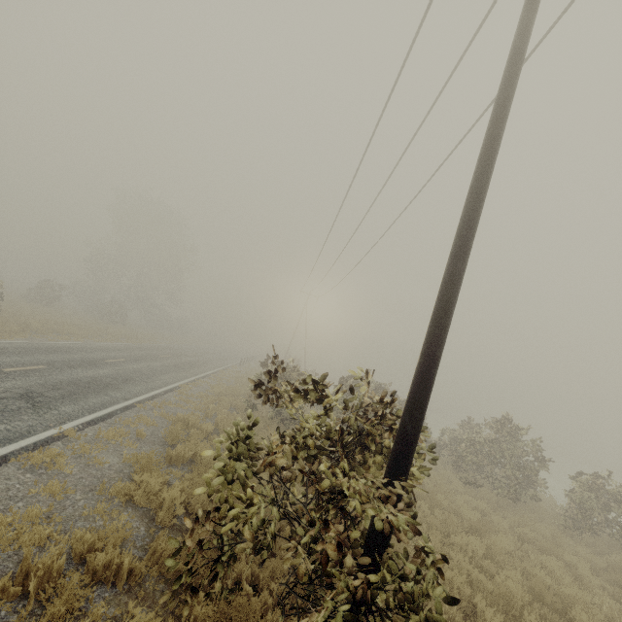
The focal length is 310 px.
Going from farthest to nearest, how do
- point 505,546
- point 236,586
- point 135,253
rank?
point 135,253, point 505,546, point 236,586

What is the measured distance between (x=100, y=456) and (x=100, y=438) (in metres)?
0.98

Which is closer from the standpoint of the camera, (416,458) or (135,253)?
(416,458)

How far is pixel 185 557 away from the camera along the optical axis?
476 centimetres

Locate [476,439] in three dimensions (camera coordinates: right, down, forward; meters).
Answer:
(8.26, 6.42, 15.50)

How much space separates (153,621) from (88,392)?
9.11 m

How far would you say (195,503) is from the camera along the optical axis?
20.4 ft

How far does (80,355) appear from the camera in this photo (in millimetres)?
15258

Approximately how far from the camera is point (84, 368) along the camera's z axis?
1300cm

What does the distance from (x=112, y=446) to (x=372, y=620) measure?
281 inches

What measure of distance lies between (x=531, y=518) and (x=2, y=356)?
20681mm

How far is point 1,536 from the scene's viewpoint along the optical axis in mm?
4191

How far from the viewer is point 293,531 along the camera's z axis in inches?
181

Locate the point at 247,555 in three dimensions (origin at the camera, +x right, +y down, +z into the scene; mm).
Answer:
(-1076, 4132, 5258)

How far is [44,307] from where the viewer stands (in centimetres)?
2927

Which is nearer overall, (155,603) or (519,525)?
(155,603)

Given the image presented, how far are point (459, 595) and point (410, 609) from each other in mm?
4632

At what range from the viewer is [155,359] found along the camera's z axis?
20.9m

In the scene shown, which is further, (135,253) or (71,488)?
(135,253)

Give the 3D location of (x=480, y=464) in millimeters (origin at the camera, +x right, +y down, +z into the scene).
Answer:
(7749, 6994, 14211)

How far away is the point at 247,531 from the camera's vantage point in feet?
11.4

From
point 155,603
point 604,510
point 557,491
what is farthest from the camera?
point 557,491
